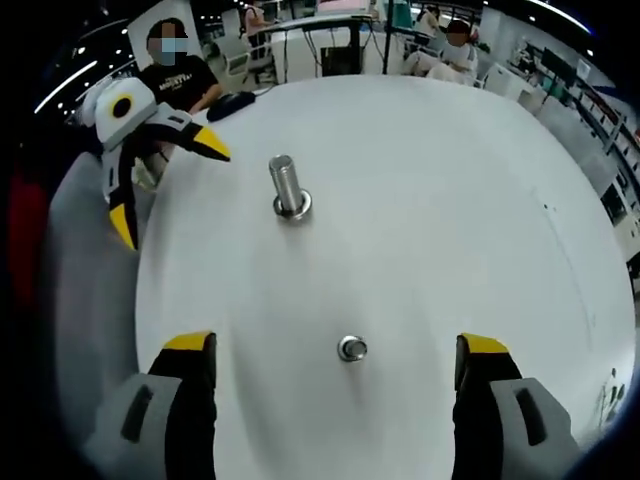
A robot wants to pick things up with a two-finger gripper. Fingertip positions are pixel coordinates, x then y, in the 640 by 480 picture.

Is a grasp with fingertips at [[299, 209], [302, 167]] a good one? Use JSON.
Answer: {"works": true}

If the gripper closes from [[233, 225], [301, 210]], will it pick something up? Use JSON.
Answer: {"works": false, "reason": "misses"}

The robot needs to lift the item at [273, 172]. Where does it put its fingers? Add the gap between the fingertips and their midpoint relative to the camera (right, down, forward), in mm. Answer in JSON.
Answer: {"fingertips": [[267, 191], [309, 186]], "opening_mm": 36, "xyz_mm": [-33, -47, 172]}

